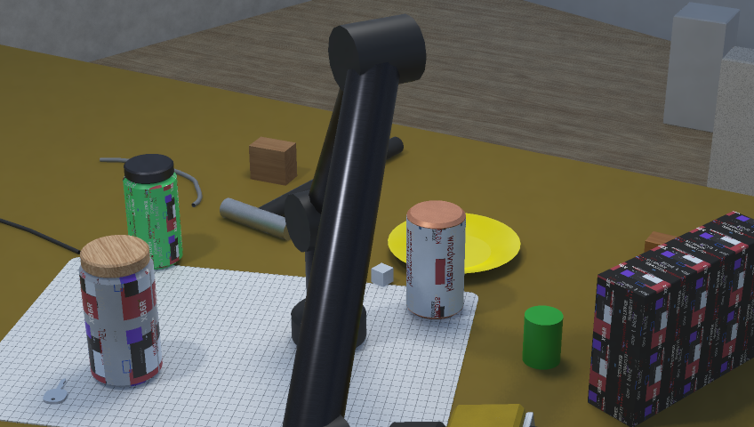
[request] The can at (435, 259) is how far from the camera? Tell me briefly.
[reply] I'd say 4.8 feet.
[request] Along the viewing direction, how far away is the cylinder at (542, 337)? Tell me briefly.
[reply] It's roughly 4.5 feet from the lens.
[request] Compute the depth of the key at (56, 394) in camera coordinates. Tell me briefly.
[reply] It's about 4.4 feet away.
